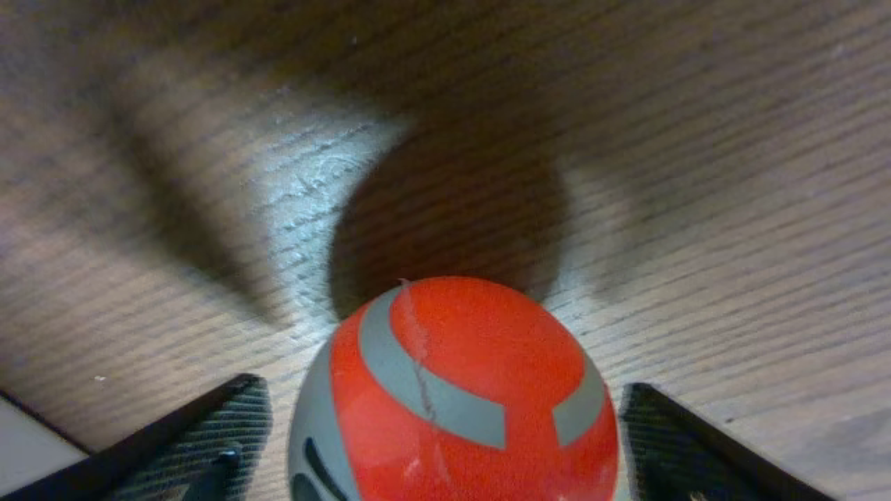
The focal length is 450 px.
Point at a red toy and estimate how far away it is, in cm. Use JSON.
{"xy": [455, 405], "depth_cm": 6.1}
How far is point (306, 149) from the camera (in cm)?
8.4
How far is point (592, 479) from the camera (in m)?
0.065
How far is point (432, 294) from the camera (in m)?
0.076
